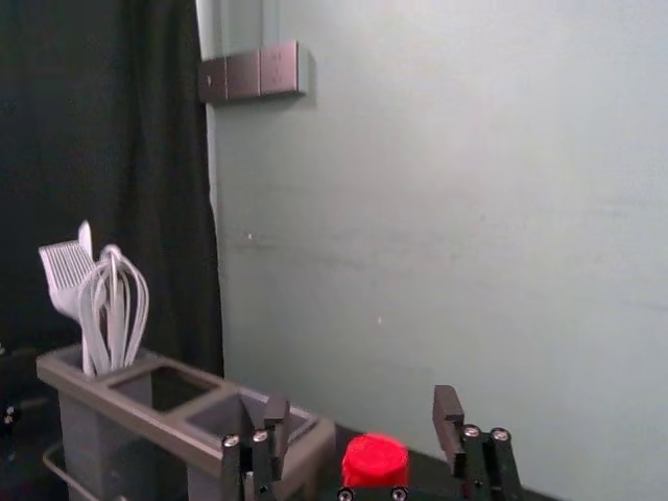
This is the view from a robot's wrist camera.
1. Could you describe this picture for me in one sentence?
A grey utensil holder with a whisk and other pale utensils stands by a light wall and a dark curtain, with a red object between two dark gripper fingers in the foreground.
2. Given point (435, 48) and point (255, 52), return the one farther from the camera.
point (255, 52)
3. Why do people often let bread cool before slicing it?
Cooling lets the inside set, so the bread slices cleanly instead of turning gummy or tearing.
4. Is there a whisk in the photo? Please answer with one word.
Yes
5. am i right that point (574, 378) is further from camera than point (321, 471)
Reply YES or NO.
YES
6. Report the depth value at point (65, 295). Use millimeters.
292
7. Can you tell how far the switch plate at (252, 74) is from the camera (millimeters)?
821
